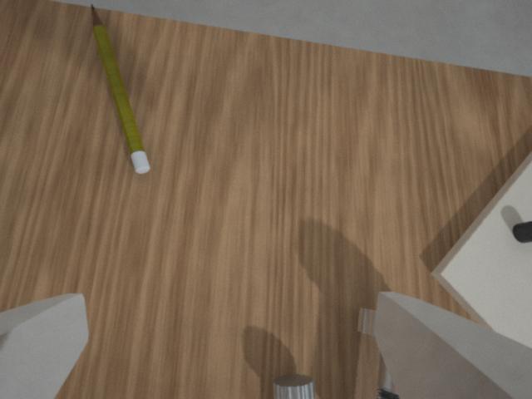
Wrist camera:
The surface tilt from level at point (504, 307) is 0 deg.
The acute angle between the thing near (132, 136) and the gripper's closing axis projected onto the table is 70 deg.
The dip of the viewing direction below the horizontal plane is 73 deg.
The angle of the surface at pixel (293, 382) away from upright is 1 deg.
